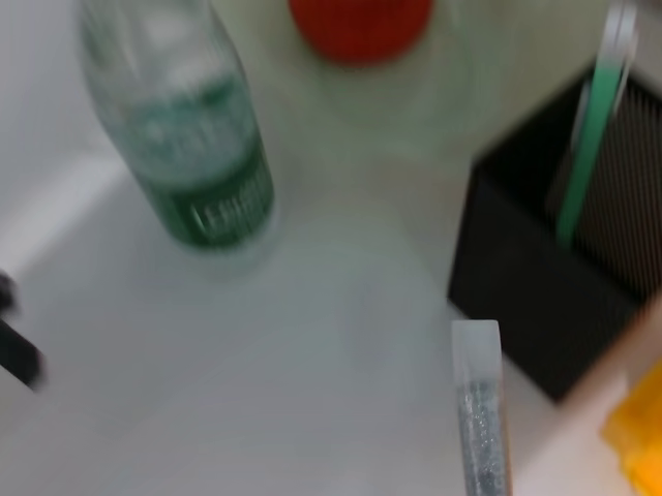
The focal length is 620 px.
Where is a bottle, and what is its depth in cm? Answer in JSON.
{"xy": [161, 66], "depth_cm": 21.9}
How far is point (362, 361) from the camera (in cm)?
30.3
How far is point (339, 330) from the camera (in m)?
0.311
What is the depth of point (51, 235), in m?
0.346
